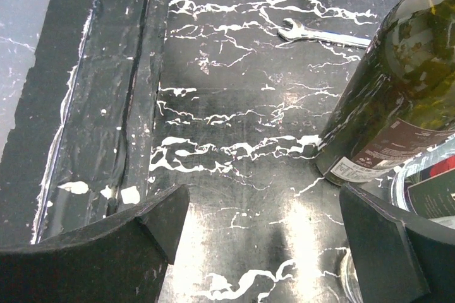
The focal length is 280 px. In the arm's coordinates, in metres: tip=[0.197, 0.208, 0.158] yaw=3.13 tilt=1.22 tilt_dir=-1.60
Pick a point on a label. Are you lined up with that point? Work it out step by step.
Label: pixel (438, 198)
Going straight down, the gripper lands at: (254, 219)
Offset right in the picture: about 0.144 m
Offset up in the picture: about 0.007 m
Picture right, in the arm's axes = (cos(yaw), sin(yaw)) = (cos(3.13), sin(3.13)) = (-1.000, 0.012)
Picture up, in the arm's axes = (-sin(yaw), cos(yaw)) = (-0.012, -1.000)
Move = offset right * picture right + offset up * picture up = 0.144 * (-1.000, 0.012) + 0.007 * (-0.012, -1.000) = (-0.144, -0.005) m
New position = tip + move = (0.197, 0.208) + (-0.144, -0.005) = (0.053, 0.203) m
Length of the move = sqrt((-0.144)^2 + (-0.005)^2) = 0.144 m
Lined up (within 0.02 m)? 0.144 >= 0.02, so no
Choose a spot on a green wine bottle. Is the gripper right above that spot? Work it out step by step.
Green wine bottle: pixel (448, 60)
Going straight down, the gripper lands at: (254, 219)
Offset right in the picture: about 0.075 m
Offset up in the picture: about 0.044 m
Picture right, in the arm's axes = (cos(yaw), sin(yaw)) = (cos(3.13), sin(3.13)) = (-1.000, 0.012)
Picture up, in the arm's axes = (-sin(yaw), cos(yaw)) = (-0.012, -1.000)
Move = offset right * picture right + offset up * picture up = 0.075 * (-1.000, 0.012) + 0.044 * (-0.012, -1.000) = (-0.076, -0.043) m
New position = tip + move = (0.197, 0.208) + (-0.076, -0.043) = (0.121, 0.165) m
Length of the move = sqrt((-0.076)^2 + (-0.043)^2) = 0.087 m
Lined up (within 0.02 m)? 0.087 >= 0.02, so no
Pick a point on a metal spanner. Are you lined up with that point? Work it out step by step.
Metal spanner: pixel (297, 31)
Going straight down, the gripper lands at: (254, 219)
Offset right in the picture: about 0.053 m
Offset up in the picture: about 0.240 m
Picture right, in the arm's axes = (cos(yaw), sin(yaw)) = (cos(3.13), sin(3.13)) = (-1.000, 0.012)
Picture up, in the arm's axes = (-sin(yaw), cos(yaw)) = (-0.012, -1.000)
Move = offset right * picture right + offset up * picture up = 0.053 * (-1.000, 0.012) + 0.240 * (-0.012, -1.000) = (-0.056, -0.239) m
New position = tip + move = (0.197, 0.208) + (-0.056, -0.239) = (0.141, -0.031) m
Length of the move = sqrt((-0.056)^2 + (-0.239)^2) = 0.245 m
Lined up (within 0.02 m)? 0.245 >= 0.02, so no
